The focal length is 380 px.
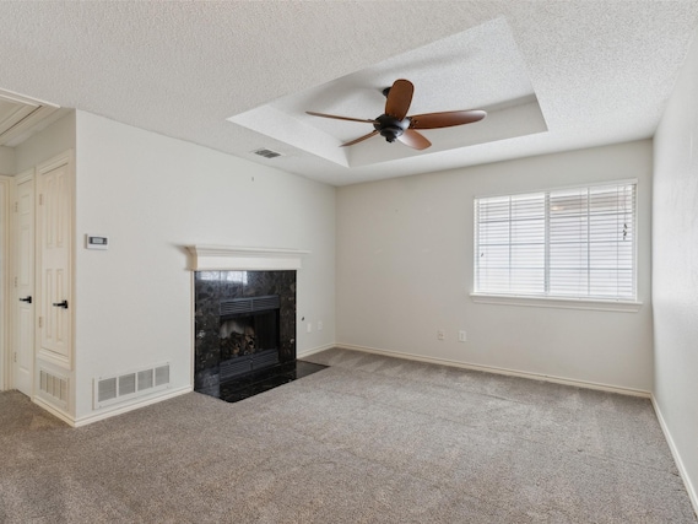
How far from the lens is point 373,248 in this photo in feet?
17.7

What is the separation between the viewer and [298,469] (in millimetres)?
2339

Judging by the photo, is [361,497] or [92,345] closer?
[361,497]

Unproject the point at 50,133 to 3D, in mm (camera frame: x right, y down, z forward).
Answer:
(-2588, -1118, 3197)

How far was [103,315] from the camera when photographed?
10.1ft

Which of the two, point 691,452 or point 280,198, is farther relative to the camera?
point 280,198

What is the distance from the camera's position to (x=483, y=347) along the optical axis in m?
4.53

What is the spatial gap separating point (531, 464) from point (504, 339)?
2063 millimetres

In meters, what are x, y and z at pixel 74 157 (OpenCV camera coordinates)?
(-2.18, -0.83, 2.93)

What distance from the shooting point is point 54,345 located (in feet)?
10.3

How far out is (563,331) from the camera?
407 centimetres

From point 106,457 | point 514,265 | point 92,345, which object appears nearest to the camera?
point 106,457

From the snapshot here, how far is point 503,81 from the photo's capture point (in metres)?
3.03

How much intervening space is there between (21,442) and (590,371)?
494 cm

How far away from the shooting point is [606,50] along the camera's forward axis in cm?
217

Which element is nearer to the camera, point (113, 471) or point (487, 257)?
point (113, 471)

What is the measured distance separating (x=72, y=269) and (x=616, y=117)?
4479 millimetres

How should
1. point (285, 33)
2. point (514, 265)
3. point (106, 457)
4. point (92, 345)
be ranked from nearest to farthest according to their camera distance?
point (285, 33), point (106, 457), point (92, 345), point (514, 265)

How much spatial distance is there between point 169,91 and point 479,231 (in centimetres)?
356

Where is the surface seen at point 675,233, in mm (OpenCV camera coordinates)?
(2116, -184, 2565)

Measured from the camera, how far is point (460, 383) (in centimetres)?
406

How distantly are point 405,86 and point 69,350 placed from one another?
3.22 m

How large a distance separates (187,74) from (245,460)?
99.3 inches
